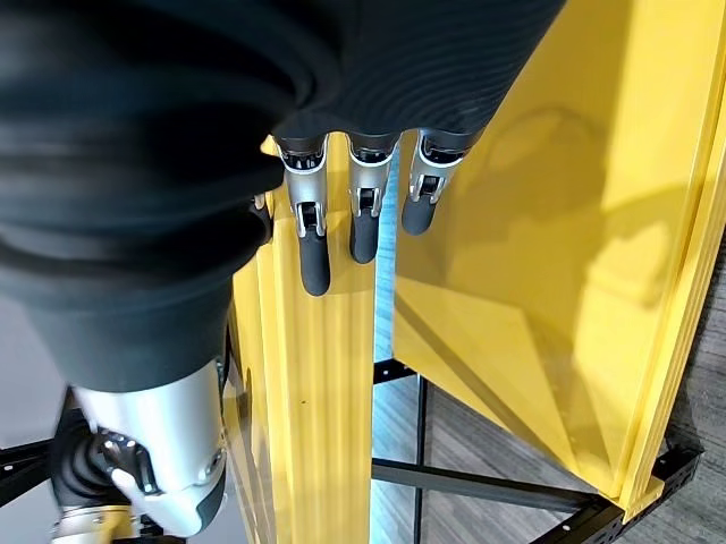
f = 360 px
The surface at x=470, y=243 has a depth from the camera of 53.1 centimetres.
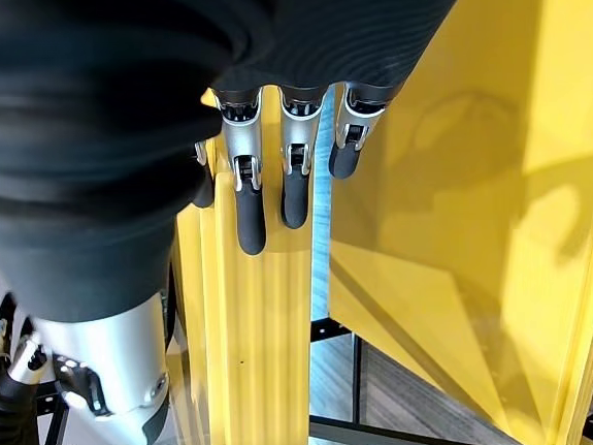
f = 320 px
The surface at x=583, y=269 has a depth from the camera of 32.2 centimetres.
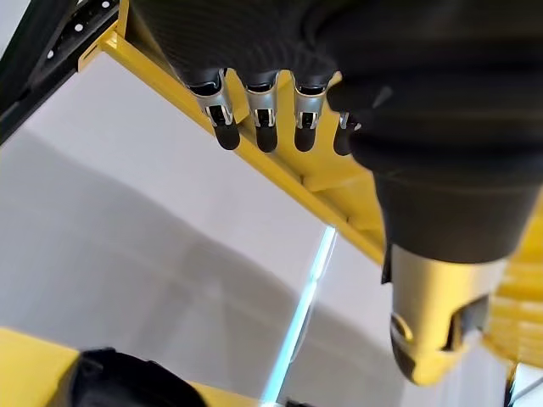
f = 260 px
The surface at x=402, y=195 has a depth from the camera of 6.7 centimetres.
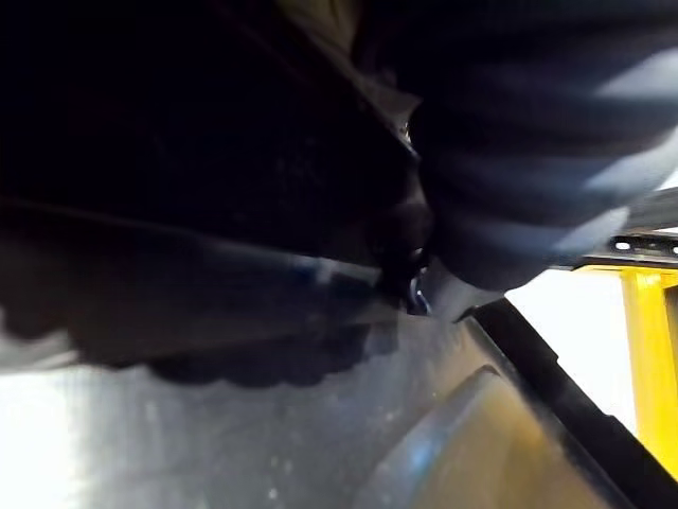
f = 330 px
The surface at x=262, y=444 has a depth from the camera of 7.9 centimetres.
